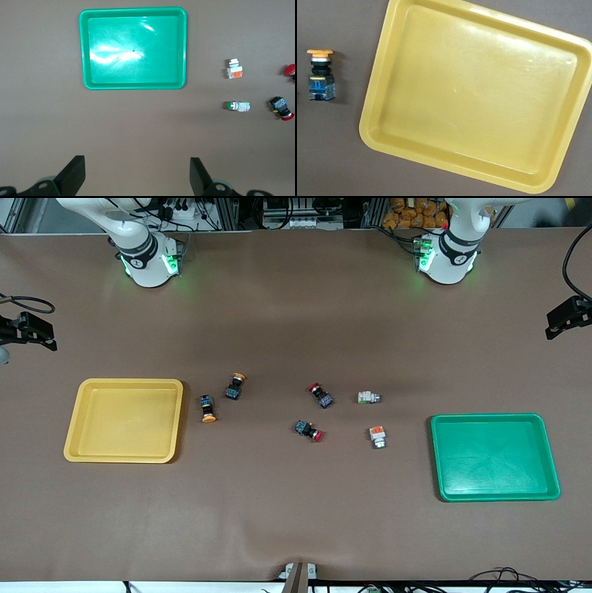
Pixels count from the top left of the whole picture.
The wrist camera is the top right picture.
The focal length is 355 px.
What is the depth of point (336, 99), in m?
0.584
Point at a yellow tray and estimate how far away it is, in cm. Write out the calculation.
Location: (481, 99)
Edge pixels: (374, 62), (578, 120)
Apparent size = √((578 − 374)² + (120 − 62)²) = 212 px
Physical size ≈ 33.0 cm
Depth = focal length × physical size / apparent size = 355 × 33.0 / 212 = 55.3 cm
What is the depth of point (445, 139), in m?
0.595
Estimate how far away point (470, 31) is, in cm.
55.6
